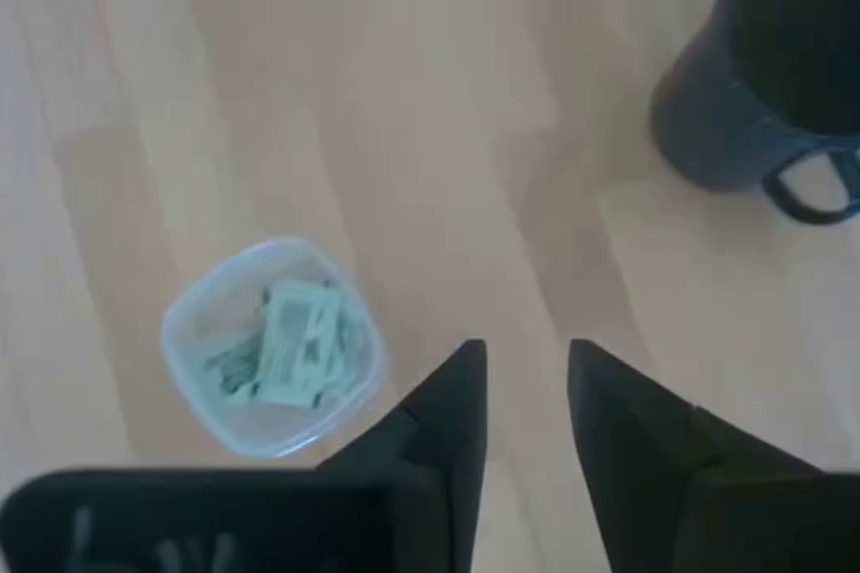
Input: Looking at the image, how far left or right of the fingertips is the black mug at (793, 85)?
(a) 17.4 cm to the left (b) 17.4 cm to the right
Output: (b)
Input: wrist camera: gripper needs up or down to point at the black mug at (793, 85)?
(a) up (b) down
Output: (a)
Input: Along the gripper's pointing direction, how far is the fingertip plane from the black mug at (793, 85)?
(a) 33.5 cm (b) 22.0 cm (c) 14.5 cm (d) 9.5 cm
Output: (b)
